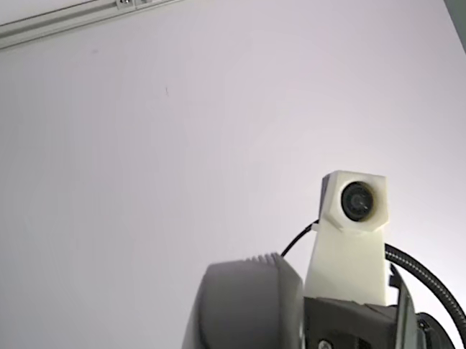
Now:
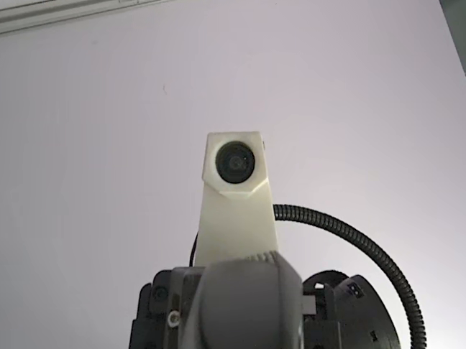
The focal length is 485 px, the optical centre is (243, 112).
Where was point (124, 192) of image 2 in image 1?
[133, 196]
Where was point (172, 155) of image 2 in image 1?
[178, 157]
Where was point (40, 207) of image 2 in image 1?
[52, 216]
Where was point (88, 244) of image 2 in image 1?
[101, 249]
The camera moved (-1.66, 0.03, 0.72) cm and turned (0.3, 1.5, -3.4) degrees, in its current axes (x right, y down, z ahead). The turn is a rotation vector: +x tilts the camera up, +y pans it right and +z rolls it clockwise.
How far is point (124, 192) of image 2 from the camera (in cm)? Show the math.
In image 1: (133, 196)
Lens distortion: small, but non-square pixels can throw off triangulation
Estimated depth ~ 78.8 cm
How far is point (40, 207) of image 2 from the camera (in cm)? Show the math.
In image 1: (52, 216)
Lens distortion: small, but non-square pixels can throw off triangulation
Estimated depth ~ 76.2 cm
